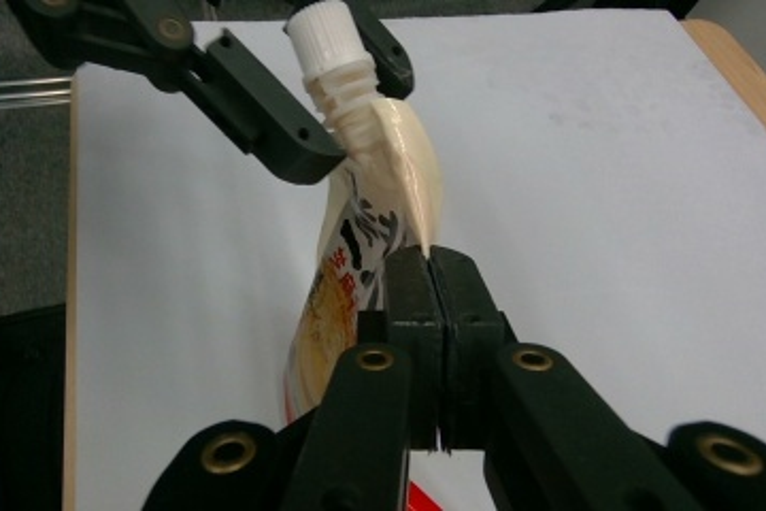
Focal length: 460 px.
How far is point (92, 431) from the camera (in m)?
0.202
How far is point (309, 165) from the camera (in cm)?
11.6
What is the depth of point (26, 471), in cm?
27.7
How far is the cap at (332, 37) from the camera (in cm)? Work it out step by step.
Physical size ≈ 1.3 cm
Edges: (296, 52), (355, 28)
Apparent size = sqrt((355 - 296)^2 + (52 - 28)^2) = 64 px
Distance from the camera = focal length * physical size / apparent size = 460 * 1.3 / 64 = 9.3 cm
